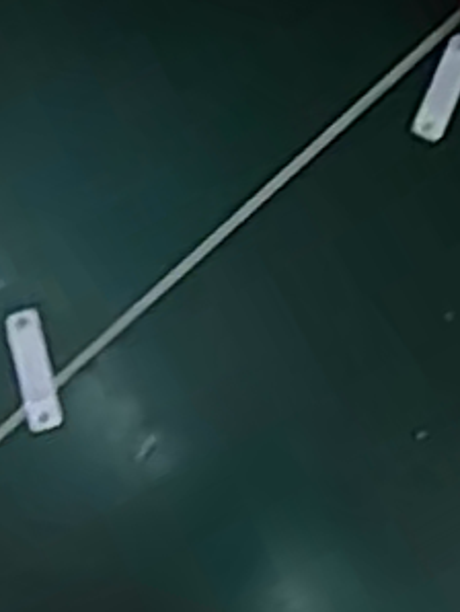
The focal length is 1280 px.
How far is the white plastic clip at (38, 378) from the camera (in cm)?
39.3
